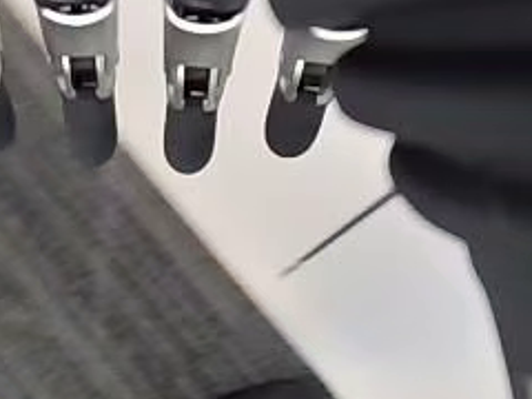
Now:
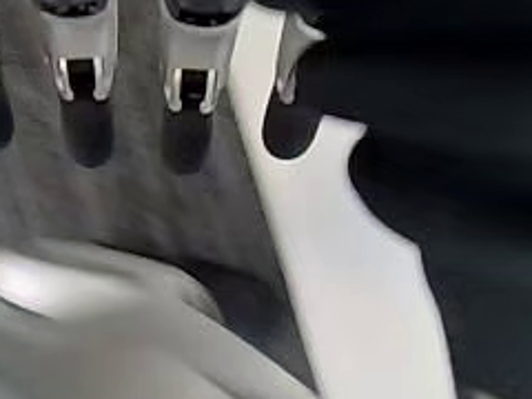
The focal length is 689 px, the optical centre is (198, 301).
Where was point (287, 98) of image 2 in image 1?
on the gripper
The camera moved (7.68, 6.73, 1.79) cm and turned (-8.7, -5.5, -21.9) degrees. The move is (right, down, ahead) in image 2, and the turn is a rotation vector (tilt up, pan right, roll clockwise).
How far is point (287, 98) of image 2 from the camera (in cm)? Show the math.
Match in image 1: it moves with the camera, so can't triangulate
Depth by eye ≈ 15.3 cm
